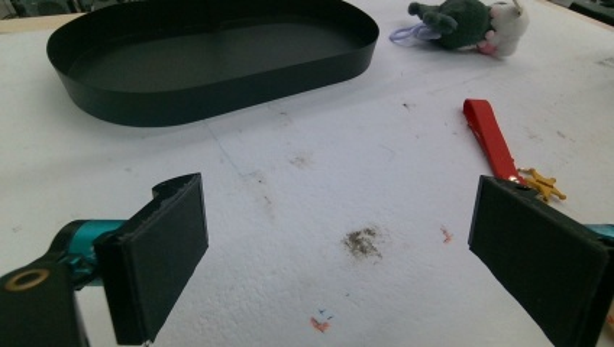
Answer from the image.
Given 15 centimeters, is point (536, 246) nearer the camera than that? yes
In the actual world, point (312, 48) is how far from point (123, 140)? approx. 214 millimeters
